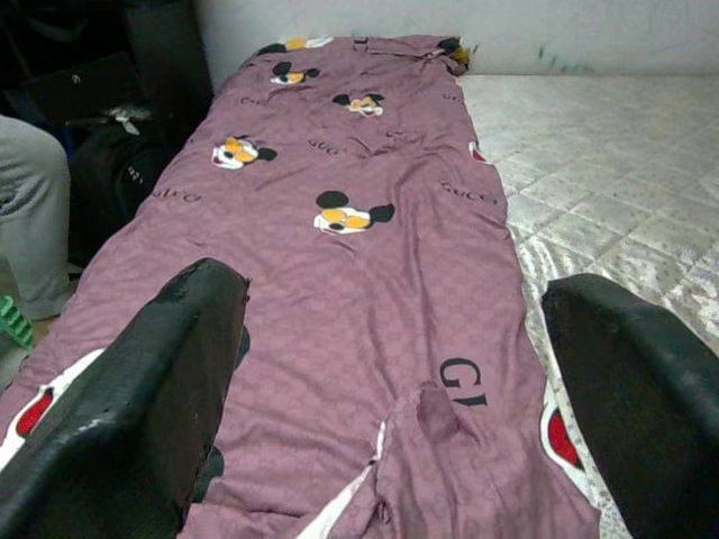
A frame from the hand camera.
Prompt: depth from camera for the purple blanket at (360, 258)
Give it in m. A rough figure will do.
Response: 0.66 m.

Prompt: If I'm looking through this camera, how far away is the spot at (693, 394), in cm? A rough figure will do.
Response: 6 cm.

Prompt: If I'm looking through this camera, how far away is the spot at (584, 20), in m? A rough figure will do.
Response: 1.25 m.

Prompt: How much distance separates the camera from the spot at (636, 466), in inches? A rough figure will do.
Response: 3 in.

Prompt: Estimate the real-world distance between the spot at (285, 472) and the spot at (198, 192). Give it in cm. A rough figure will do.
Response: 57 cm.

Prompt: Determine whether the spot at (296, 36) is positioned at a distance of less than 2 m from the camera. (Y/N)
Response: Y.

